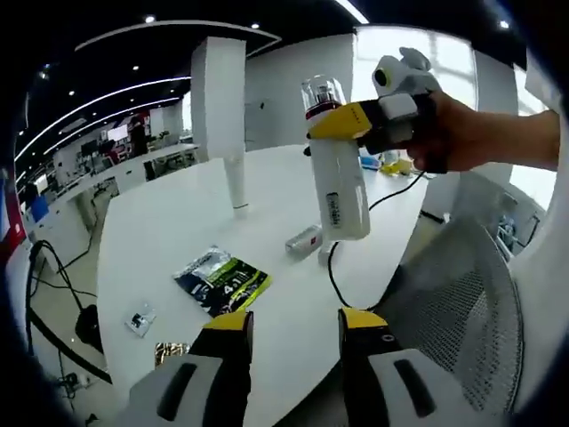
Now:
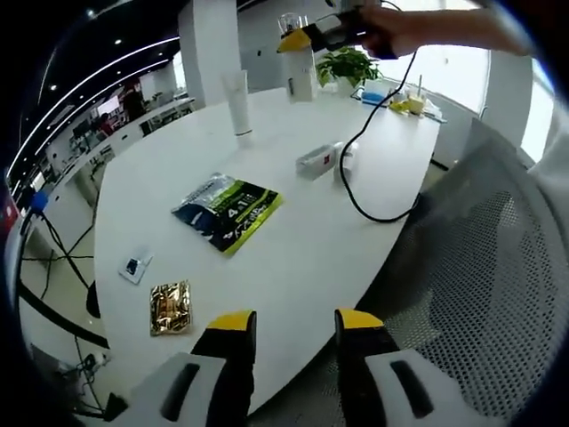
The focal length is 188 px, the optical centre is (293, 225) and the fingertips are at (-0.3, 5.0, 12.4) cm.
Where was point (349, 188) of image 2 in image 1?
[332, 269]
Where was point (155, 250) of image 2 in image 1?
[158, 309]
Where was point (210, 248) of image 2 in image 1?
[208, 318]
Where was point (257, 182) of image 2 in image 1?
[250, 262]
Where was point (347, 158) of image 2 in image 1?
[331, 241]
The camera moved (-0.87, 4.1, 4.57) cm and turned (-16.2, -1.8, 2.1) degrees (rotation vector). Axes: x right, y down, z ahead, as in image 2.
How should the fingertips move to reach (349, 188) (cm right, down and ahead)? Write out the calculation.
In image 1: (332, 269)
Lens distortion: too large to triangulate
Depth by eye ≈ 28.5 cm
Right of the camera ≈ 9.0 cm
Down from the camera ≈ -5.8 cm
Offset = (right, down, depth) − fingertips = (9.0, -5.8, 28.5) − (-0.3, 5.0, 12.4) = (9.3, -10.8, 16.1) cm
Would the fingertips close on that exact spot? no
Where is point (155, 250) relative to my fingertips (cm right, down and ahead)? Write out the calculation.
In image 1: (158, 309)
Lens distortion: too large to triangulate
Depth by eye ≈ 21.7 cm
Right of the camera ≈ -20.0 cm
Down from the camera ≈ 3.7 cm
Offset = (right, down, depth) − fingertips = (-20.0, 3.7, 21.7) − (-0.3, 5.0, 12.4) = (-19.7, -1.3, 9.3) cm
Would the fingertips close on that exact spot? no
